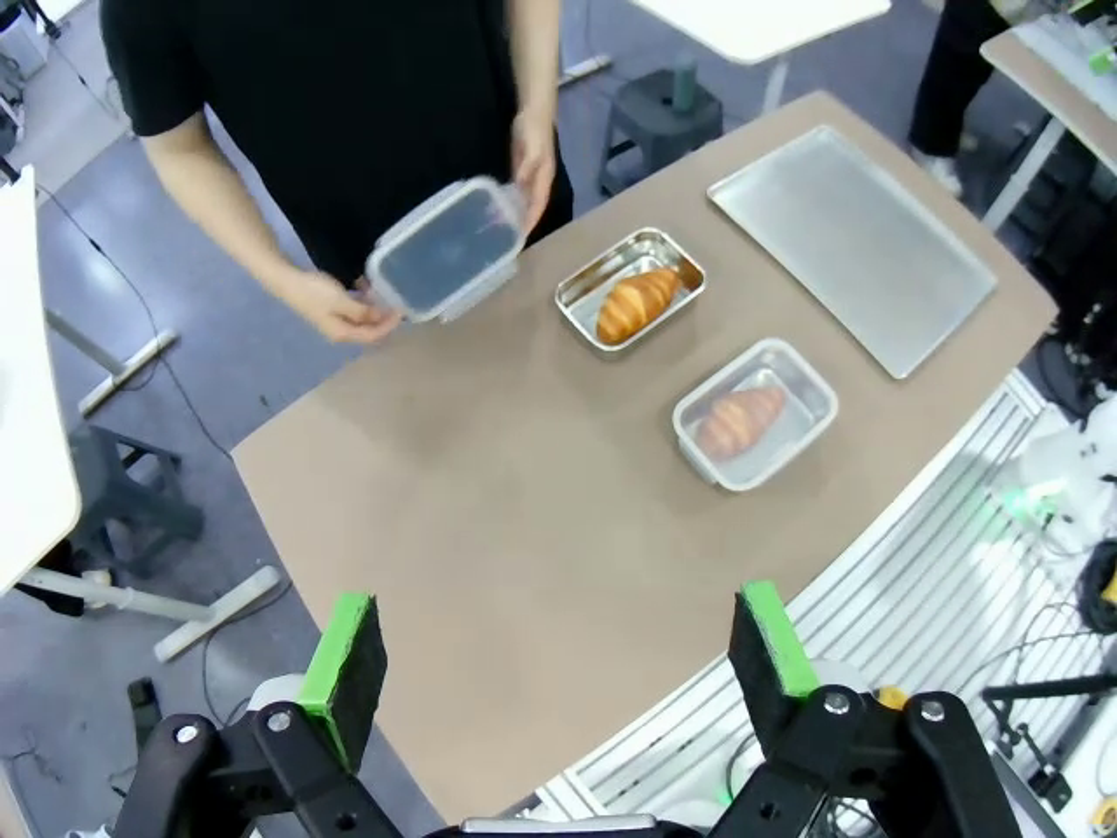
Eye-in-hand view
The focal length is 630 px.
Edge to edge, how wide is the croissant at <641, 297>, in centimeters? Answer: 7 centimeters.
